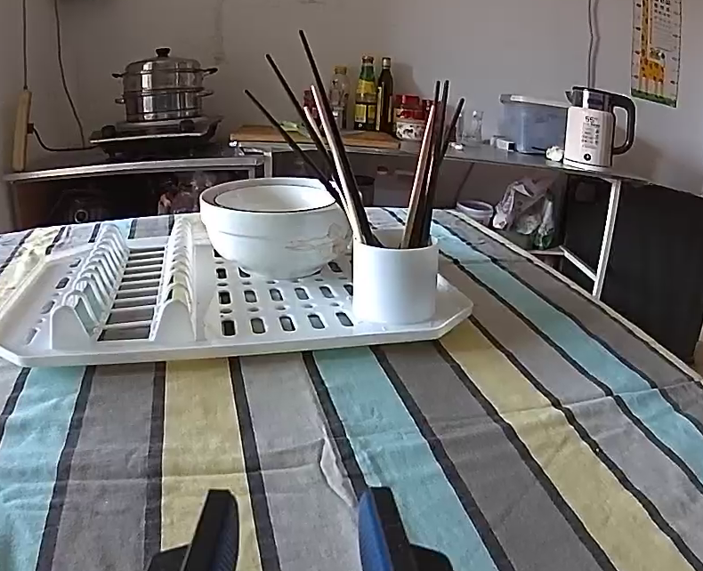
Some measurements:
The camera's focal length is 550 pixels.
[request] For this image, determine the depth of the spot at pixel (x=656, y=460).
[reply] That's 11.5 inches.
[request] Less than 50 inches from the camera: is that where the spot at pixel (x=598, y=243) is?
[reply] nope
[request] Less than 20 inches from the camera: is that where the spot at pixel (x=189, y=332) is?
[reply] yep
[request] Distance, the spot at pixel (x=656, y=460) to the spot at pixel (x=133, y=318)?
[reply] Just about 15.6 inches.
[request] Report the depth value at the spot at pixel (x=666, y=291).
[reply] Maybe 73.0 inches.
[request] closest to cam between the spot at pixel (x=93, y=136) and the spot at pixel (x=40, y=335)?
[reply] The closer one is the spot at pixel (x=40, y=335).
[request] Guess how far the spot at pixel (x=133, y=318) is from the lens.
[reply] About 16.3 inches.
